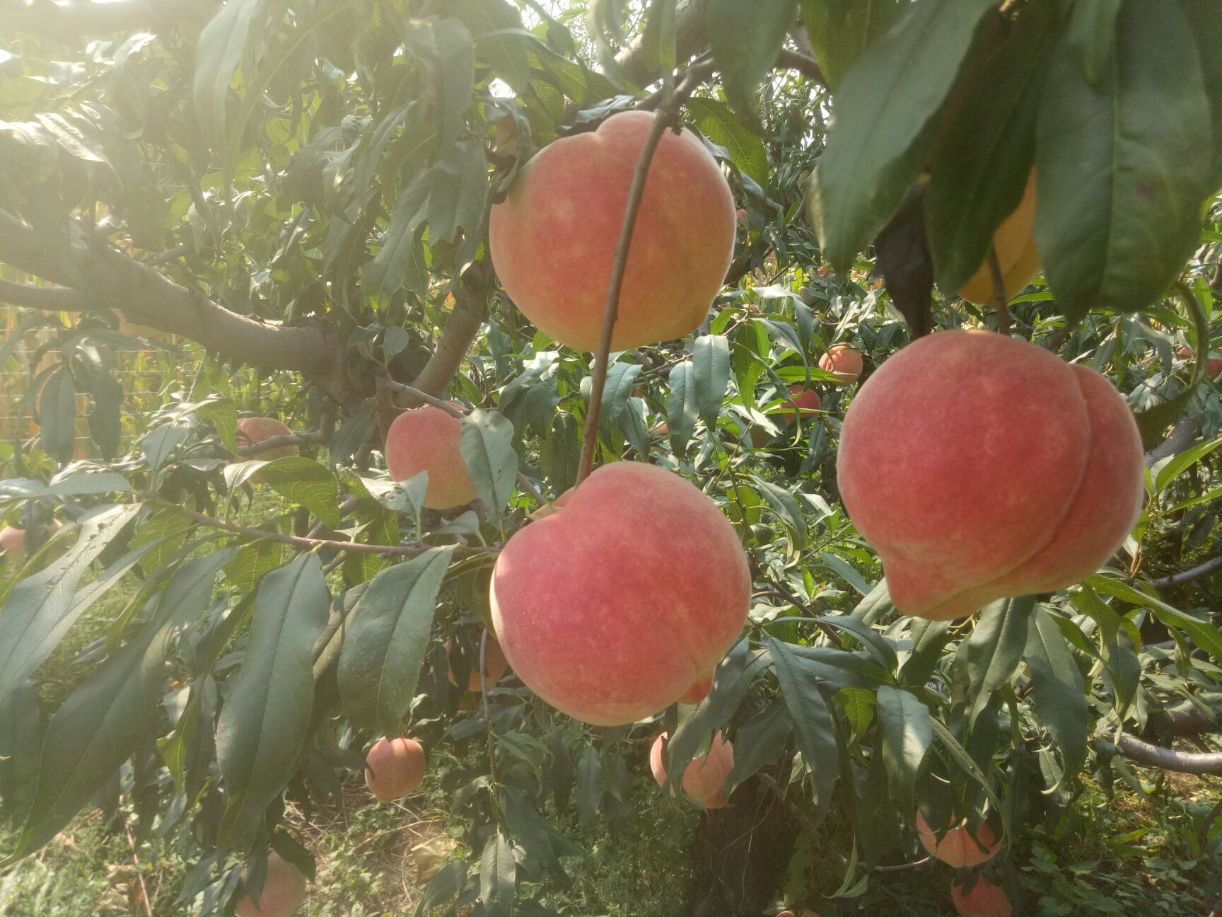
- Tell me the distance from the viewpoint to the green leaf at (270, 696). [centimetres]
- The depth is 28.8 cm.
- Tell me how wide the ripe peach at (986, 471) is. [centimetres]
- That'd be about 8.3 cm.
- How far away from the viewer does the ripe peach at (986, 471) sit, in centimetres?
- I'd say 23.9 cm.
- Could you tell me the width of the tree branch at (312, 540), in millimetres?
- I'd estimate 4 mm.
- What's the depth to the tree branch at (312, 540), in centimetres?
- I'd estimate 36.4 cm.
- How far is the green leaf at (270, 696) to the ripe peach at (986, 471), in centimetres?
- ~22.4 cm
